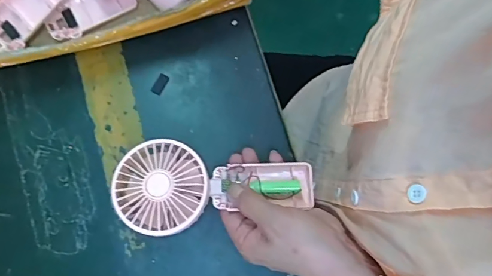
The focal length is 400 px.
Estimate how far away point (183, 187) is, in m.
0.37
